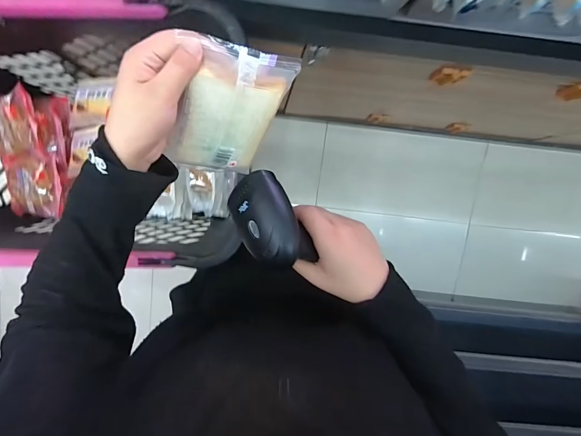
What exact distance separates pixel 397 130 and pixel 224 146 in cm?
105.8

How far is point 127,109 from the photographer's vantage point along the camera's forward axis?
0.254 metres

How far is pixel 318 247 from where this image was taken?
319mm

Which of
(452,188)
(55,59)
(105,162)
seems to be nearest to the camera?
(105,162)

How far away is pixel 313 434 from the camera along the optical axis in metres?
0.208

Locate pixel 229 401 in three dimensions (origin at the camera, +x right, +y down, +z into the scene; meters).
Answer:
(-0.043, 0.129, 0.221)

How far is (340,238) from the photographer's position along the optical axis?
316 millimetres

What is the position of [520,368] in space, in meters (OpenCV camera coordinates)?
(0.761, 0.505, 1.146)

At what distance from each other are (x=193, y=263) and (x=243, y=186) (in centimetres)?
22.7

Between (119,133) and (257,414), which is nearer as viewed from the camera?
(257,414)

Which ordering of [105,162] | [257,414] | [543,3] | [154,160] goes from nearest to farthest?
[257,414]
[105,162]
[154,160]
[543,3]

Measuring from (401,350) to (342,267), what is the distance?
0.312 feet

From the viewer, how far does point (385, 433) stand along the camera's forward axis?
0.739 ft

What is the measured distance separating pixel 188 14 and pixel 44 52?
329 mm

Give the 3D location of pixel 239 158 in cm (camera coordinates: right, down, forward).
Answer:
(-5.5, -6.2, 35.5)

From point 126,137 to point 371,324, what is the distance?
0.271 meters

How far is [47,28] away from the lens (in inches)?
23.29

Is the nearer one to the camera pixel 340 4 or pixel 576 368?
pixel 340 4

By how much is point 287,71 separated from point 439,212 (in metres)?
1.383

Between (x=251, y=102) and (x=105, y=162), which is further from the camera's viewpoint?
(x=251, y=102)

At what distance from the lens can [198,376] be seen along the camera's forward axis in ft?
0.768

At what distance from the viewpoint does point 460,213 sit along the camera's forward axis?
1.481 meters

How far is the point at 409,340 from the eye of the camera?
0.323 metres
